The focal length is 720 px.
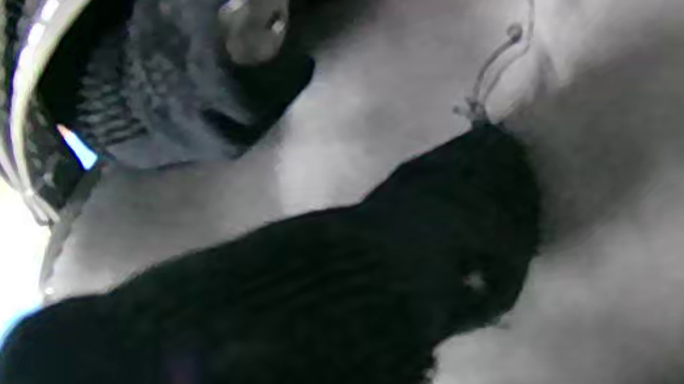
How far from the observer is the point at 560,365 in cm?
11.1

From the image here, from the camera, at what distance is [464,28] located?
0.411 ft

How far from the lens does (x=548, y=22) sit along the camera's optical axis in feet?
0.38

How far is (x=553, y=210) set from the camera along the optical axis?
11.2 cm

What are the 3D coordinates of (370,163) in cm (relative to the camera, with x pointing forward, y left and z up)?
(13.2, -0.6, 0.5)

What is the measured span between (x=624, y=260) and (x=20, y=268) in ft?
2.67

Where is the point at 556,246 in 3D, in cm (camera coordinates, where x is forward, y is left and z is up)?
(11.1, -3.5, -0.9)

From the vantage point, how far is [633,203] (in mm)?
104

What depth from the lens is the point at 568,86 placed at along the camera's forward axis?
0.11 metres

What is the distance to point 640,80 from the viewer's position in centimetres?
10.4

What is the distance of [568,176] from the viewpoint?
11.0 centimetres

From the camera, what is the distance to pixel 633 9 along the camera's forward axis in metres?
0.11

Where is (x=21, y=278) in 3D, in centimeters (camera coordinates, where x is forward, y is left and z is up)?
(81.4, 33.5, -9.5)
